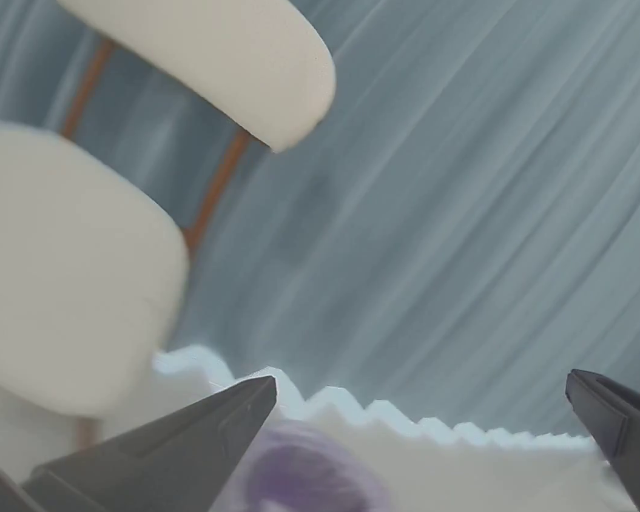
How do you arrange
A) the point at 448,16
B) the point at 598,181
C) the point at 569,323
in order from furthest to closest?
the point at 569,323 → the point at 598,181 → the point at 448,16

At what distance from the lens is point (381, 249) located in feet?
2.406

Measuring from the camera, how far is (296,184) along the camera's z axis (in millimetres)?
661

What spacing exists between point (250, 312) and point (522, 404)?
1.118 m

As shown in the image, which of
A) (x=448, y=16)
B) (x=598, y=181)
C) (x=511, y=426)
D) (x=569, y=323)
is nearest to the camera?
(x=448, y=16)

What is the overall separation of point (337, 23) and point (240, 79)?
26.7cm

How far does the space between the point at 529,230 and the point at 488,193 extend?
181 mm

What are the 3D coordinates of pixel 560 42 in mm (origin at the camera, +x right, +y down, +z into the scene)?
(532, -506, 488)

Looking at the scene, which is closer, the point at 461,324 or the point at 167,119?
the point at 167,119

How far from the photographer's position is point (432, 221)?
70.5 centimetres

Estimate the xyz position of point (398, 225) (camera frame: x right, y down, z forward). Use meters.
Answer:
(0.178, -0.070, 0.709)

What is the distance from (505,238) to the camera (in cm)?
72.3

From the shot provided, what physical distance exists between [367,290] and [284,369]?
32.8cm

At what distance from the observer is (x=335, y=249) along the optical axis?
2.358 feet

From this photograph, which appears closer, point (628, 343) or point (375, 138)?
point (375, 138)

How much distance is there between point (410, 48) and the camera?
536mm

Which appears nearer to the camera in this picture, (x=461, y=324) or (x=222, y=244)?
(x=222, y=244)

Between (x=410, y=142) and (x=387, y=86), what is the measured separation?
5.14 inches

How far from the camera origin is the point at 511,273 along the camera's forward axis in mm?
773

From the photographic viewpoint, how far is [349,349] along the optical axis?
2.803 ft

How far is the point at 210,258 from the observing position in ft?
2.169

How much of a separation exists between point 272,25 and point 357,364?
0.817 metres

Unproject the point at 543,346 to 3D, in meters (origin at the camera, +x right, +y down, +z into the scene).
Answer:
(0.765, 0.346, 0.914)
